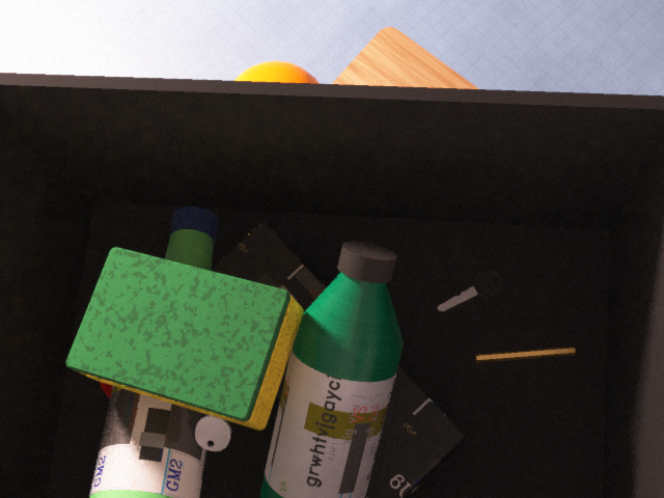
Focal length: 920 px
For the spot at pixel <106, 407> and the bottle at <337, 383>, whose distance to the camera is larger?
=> The spot at pixel <106, 407>
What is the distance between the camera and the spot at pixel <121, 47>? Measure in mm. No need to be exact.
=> 747 mm
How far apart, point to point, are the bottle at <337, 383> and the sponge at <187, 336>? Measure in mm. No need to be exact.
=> 83 mm
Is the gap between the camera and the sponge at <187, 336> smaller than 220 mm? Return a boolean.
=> False
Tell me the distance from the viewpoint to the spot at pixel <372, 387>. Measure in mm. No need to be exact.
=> 492 mm
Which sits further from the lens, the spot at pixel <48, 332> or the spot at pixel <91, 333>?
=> The spot at pixel <48, 332>
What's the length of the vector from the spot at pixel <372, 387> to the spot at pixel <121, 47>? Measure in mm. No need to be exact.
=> 398 mm
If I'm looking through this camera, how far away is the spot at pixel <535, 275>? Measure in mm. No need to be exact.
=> 654 mm
